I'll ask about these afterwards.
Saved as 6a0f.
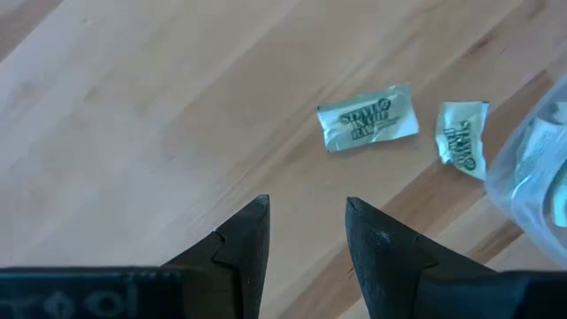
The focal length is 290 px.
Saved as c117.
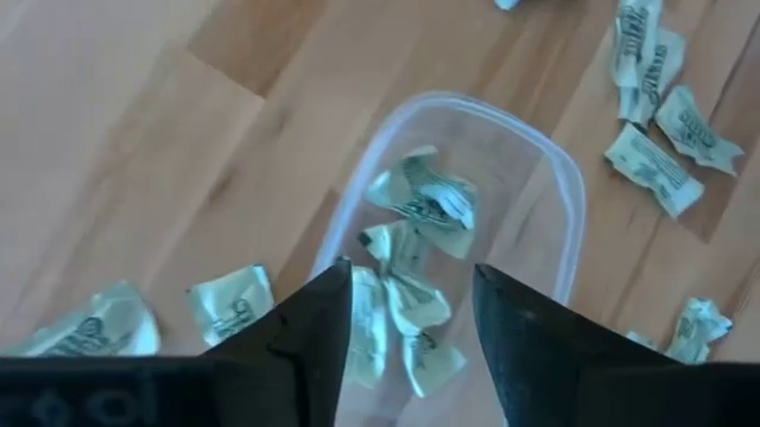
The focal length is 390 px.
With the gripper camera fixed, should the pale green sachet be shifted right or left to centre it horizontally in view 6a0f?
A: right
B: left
B
